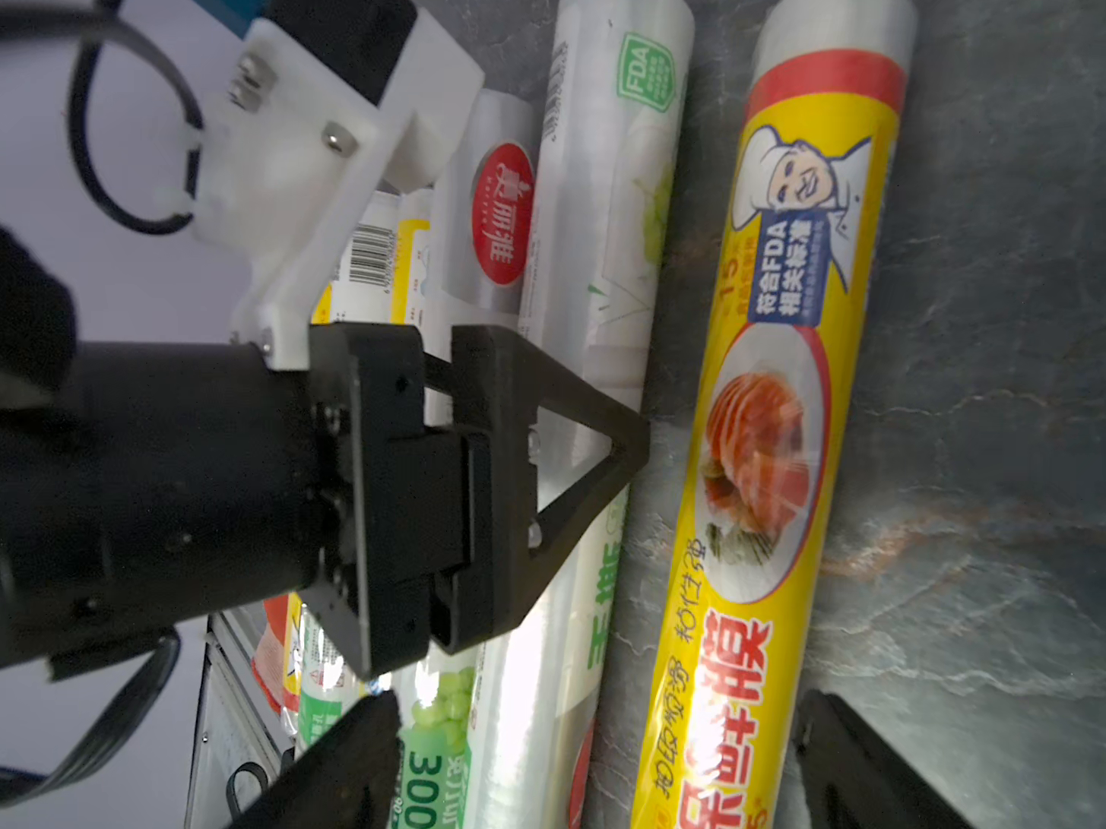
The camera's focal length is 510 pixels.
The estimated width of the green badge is 2 cm.
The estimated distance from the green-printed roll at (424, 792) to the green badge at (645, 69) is 27 cm.
